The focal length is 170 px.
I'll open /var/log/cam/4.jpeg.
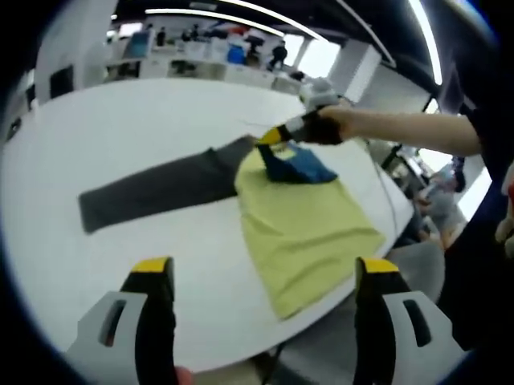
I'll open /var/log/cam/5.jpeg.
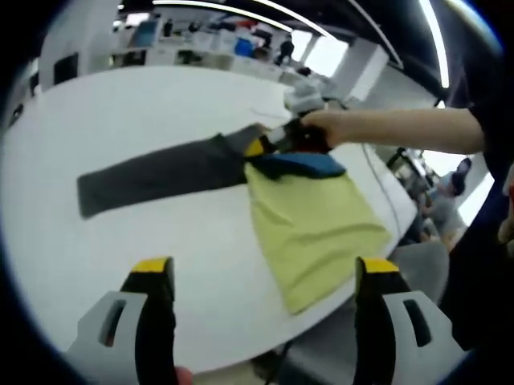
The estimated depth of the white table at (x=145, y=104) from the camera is 363mm.
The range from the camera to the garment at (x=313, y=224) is 298mm.
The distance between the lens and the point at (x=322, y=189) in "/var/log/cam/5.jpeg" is 383mm.
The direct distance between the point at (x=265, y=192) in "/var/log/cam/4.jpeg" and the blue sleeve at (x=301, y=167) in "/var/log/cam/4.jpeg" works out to 172mm.
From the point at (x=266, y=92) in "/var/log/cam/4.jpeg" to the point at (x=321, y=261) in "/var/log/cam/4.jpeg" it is 1067mm.
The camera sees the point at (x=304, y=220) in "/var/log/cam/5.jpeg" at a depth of 296mm.
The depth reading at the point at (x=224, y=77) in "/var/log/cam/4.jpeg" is 1936mm.
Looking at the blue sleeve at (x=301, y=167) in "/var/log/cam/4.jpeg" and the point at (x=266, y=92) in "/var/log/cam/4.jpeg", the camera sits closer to the blue sleeve at (x=301, y=167) in "/var/log/cam/4.jpeg".
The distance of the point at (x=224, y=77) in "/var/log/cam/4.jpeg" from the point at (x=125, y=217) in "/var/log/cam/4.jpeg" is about 2349mm.
